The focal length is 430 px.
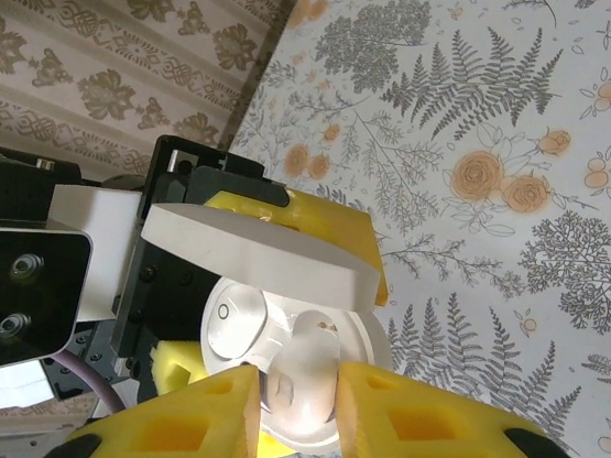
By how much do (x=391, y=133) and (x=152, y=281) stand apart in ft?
0.994

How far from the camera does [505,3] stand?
350mm

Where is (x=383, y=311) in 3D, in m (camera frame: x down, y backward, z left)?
(0.069, -0.364, -0.066)

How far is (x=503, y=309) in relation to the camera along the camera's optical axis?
298 millimetres

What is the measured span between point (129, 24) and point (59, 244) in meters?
0.519

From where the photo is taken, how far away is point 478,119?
344mm

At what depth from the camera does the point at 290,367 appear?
10.1cm

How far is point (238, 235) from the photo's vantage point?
8.4cm

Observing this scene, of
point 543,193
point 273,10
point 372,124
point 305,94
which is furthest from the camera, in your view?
point 273,10

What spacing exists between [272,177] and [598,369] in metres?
0.367

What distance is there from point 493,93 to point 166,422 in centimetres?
34.8

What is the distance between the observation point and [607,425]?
0.244m

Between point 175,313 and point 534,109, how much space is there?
11.43 inches

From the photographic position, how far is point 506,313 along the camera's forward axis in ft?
0.969

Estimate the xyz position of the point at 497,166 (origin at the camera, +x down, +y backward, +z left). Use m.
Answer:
(-0.047, -0.324, -0.144)

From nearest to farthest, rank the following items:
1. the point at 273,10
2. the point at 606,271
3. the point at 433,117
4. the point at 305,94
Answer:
the point at 606,271 → the point at 433,117 → the point at 305,94 → the point at 273,10

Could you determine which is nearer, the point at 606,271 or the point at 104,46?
the point at 606,271

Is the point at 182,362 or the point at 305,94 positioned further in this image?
the point at 305,94

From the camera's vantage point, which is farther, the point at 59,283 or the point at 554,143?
the point at 554,143

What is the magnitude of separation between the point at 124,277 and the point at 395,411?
12.8cm

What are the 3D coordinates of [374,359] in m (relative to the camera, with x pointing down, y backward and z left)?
(0.028, -0.094, -0.015)

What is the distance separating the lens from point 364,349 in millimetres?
95

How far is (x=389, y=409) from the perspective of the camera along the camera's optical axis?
71 millimetres
